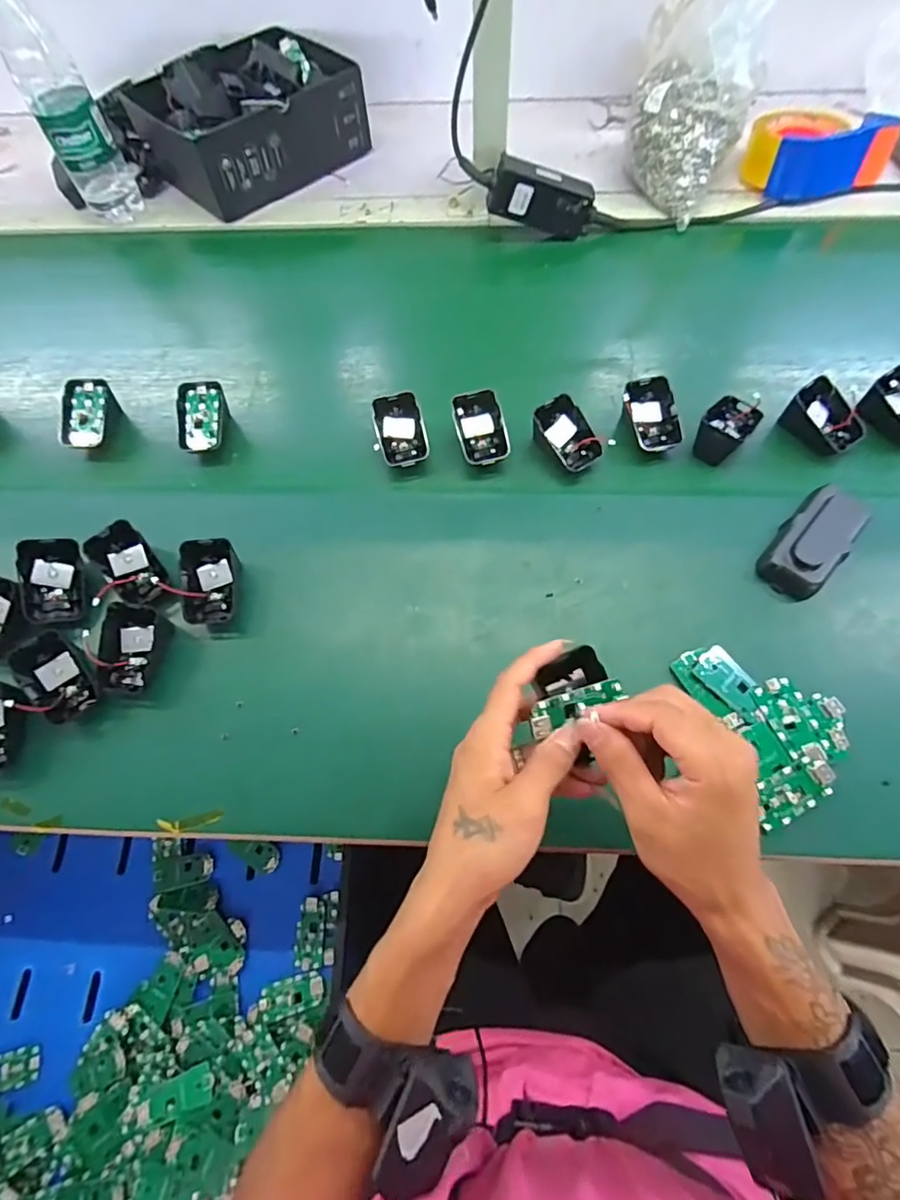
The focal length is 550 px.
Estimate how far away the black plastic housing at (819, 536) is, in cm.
46.5
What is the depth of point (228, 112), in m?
0.666
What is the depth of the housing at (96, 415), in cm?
54.8
